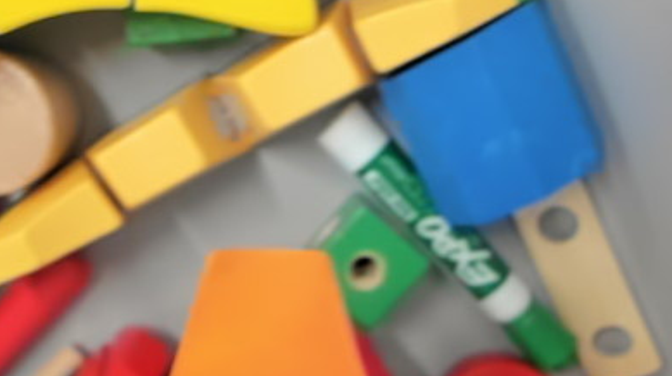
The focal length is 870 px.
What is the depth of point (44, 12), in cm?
23.2
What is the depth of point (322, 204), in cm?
31.2
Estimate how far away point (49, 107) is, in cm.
26.0
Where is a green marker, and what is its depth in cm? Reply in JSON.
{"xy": [353, 140], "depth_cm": 28.9}
